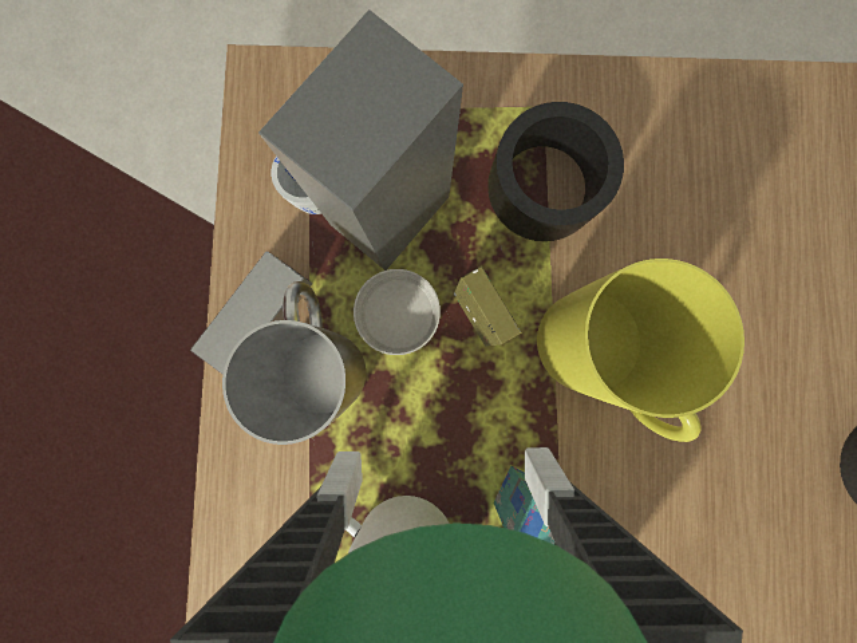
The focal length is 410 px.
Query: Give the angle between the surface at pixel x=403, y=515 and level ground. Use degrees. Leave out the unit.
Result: 88
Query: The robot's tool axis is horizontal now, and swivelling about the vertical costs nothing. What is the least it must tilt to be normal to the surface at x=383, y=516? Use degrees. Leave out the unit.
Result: 3
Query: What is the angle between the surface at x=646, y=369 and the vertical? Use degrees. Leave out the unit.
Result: 2
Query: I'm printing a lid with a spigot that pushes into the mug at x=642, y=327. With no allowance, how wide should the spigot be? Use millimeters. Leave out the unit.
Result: 91
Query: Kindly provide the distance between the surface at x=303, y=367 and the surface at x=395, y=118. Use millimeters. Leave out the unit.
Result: 222
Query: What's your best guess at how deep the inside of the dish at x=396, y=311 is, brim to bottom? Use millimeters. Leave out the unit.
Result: 23
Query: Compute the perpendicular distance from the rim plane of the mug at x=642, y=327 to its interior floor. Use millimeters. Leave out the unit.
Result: 111
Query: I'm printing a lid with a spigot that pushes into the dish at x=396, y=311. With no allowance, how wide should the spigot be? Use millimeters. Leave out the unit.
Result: 69
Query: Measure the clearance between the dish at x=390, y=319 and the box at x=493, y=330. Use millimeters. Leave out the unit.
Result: 16
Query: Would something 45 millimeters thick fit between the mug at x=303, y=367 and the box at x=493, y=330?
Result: yep
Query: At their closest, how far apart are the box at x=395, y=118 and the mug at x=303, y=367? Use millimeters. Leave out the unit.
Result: 50
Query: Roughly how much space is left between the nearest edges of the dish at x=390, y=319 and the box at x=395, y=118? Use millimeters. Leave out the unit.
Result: 5
